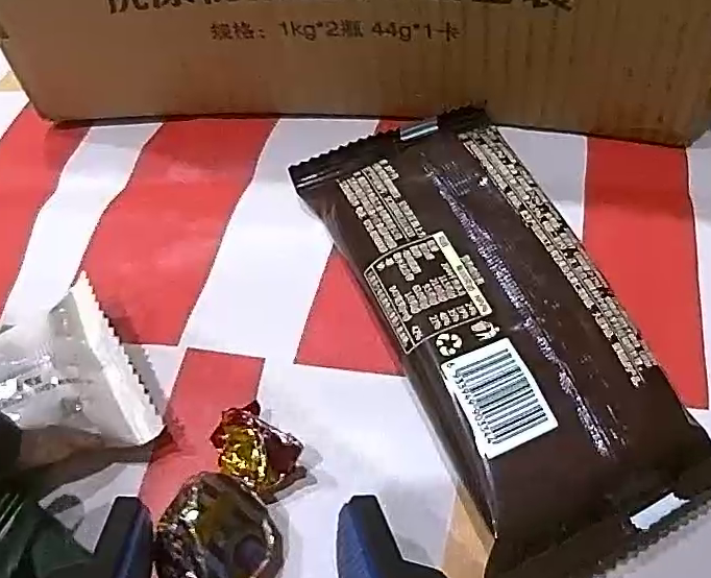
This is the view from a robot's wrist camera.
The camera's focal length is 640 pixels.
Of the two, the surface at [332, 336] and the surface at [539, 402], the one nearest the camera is the surface at [539, 402].
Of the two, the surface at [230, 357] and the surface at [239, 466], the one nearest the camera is the surface at [239, 466].
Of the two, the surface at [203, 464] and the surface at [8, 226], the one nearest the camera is the surface at [203, 464].
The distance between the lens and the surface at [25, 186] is 207 mm.
